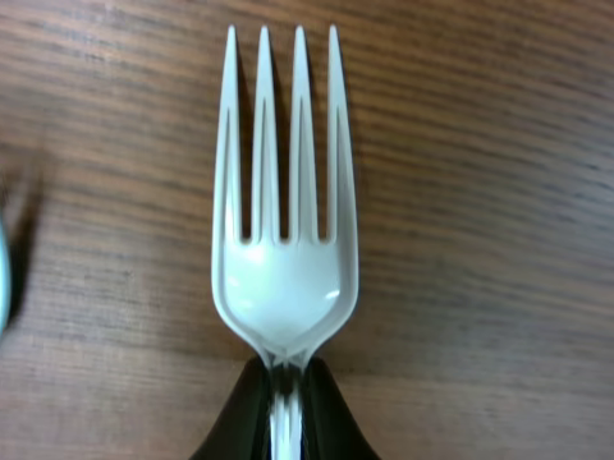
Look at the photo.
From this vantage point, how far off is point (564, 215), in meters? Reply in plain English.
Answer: Point (564, 215) appears at a camera distance of 0.094 meters.
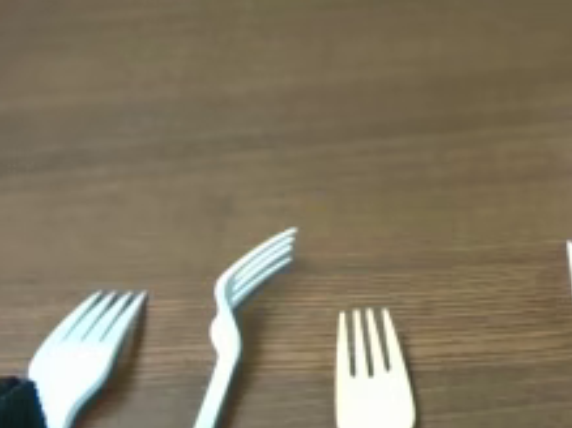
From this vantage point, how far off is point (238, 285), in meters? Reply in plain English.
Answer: Point (238, 285) appears at a camera distance of 0.352 meters.
